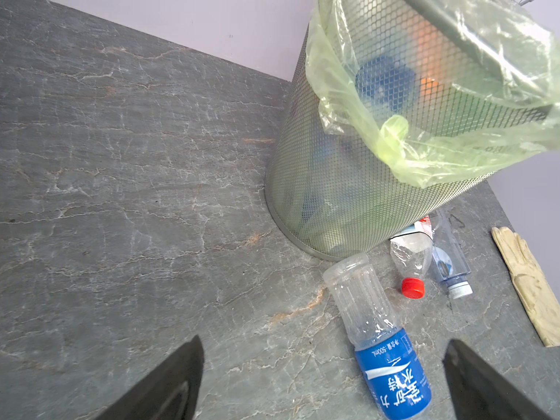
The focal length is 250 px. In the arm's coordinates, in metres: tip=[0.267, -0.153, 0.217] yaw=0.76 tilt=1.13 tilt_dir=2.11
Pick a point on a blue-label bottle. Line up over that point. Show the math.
Blue-label bottle: at (380, 342)
Going straight down, the gripper lands at: (227, 388)
Offset right in the image ≈ 0.148 m
Offset up in the image ≈ 0.038 m
Image right, in the arm's axes = (cos(yaw), sin(yaw)) = (cos(0.76), sin(0.76)) = (0.725, 0.689)
Image up, in the arm's axes = (-sin(yaw), cos(yaw)) = (-0.689, 0.725)
Move = offset right × image right + offset up × image up = 0.148 × (0.725, 0.689) + 0.038 × (-0.689, 0.725) = (0.081, 0.130) m
New position = tip + move = (0.267, -0.153) + (0.081, 0.130) = (0.348, -0.023) m
Length of the move = √(0.081² + 0.130²) = 0.153 m
Lined up already (within 0.02 m)? 0.153 ≥ 0.02, so no
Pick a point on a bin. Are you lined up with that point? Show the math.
Bin: at (327, 182)
Going straight down, the gripper lands at: (227, 388)
Offset right in the image ≈ 0.045 m
Offset up in the image ≈ 0.158 m
Image right, in the arm's axes = (cos(yaw), sin(yaw)) = (cos(0.76), sin(0.76)) = (0.725, 0.689)
Image up, in the arm's axes = (-sin(yaw), cos(yaw)) = (-0.689, 0.725)
Move = offset right × image right + offset up × image up = 0.045 × (0.725, 0.689) + 0.158 × (-0.689, 0.725) = (-0.076, 0.146) m
New position = tip + move = (0.267, -0.153) + (-0.076, 0.146) = (0.191, -0.007) m
Length of the move = √((-0.076)² + 0.146²) = 0.165 m
Lined up (within 0.02 m)? 0.165 ≥ 0.02, so no
